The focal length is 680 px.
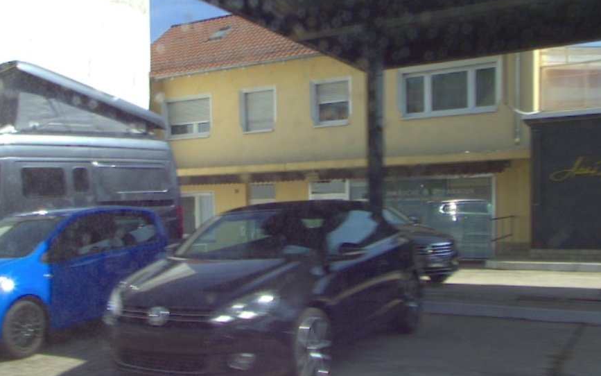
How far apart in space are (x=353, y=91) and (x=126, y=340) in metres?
16.3

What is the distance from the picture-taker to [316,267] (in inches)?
271

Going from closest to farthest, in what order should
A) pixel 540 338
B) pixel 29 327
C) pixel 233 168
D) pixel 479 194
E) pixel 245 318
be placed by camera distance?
pixel 245 318 < pixel 540 338 < pixel 29 327 < pixel 479 194 < pixel 233 168

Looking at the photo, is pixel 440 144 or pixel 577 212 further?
pixel 440 144

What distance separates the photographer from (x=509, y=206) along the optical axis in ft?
50.5

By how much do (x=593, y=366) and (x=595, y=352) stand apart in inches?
27.7

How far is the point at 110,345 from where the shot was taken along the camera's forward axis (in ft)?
16.1

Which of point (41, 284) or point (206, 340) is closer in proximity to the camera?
point (206, 340)

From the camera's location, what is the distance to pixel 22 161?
1086 cm

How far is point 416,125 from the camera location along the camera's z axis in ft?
64.7

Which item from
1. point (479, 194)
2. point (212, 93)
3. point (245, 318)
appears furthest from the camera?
point (212, 93)

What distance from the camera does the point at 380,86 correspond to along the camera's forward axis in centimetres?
2032

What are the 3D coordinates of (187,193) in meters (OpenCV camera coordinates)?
(-3.85, 0.16, 22.90)

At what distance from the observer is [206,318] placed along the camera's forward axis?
16.5 feet

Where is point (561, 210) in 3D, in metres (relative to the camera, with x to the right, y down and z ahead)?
(5.24, 0.48, 15.04)

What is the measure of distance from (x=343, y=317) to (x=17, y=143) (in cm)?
650

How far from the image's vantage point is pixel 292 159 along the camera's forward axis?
21.2 meters

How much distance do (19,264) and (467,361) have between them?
475cm

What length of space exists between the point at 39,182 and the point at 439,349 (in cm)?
731

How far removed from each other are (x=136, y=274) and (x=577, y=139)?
38.9 feet

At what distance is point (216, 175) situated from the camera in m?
21.2

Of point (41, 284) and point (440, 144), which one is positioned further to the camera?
point (440, 144)

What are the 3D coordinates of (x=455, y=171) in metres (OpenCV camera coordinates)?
(3.87, -0.37, 18.45)
